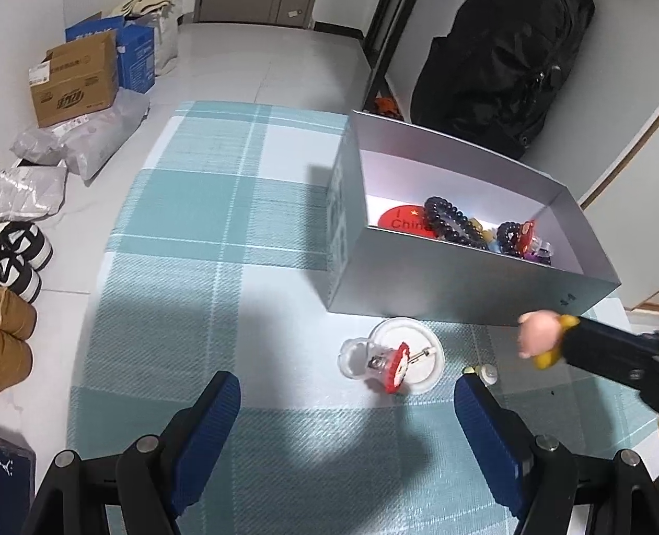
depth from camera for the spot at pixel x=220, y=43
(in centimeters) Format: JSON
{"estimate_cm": 143.7}
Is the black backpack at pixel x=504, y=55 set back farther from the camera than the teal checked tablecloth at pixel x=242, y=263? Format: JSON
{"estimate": true}
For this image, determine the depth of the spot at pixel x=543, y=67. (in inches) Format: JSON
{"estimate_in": 12.7}
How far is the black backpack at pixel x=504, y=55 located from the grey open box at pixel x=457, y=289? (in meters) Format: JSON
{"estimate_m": 0.428}
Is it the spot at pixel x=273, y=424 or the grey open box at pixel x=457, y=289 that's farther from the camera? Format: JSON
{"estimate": "grey open box at pixel x=457, y=289"}
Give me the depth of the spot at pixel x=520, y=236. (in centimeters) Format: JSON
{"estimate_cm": 20.2}
